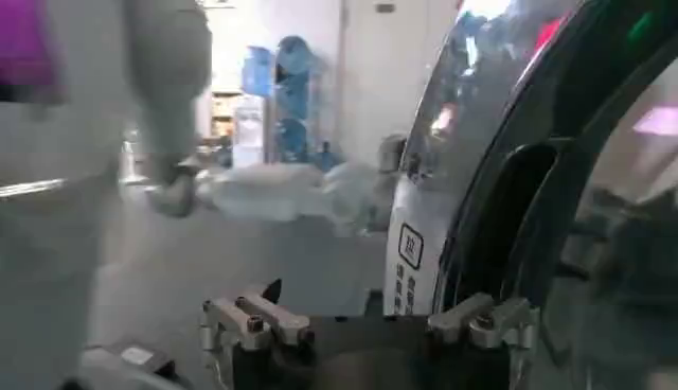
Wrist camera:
depth at the spot at pixel (x=251, y=349) ... 0.13 m.
camera-to-spot at pixel (x=368, y=45) distance ... 3.27 m.
the spot at pixel (x=404, y=41) or the spot at pixel (x=247, y=352) in front ... The spot at pixel (x=247, y=352).
distance the spot at pixel (x=251, y=349) to the spot at pixel (x=368, y=45) ... 3.49 m.
dist the spot at pixel (x=247, y=352) to the spot at pixel (x=404, y=41) ... 3.50 m.
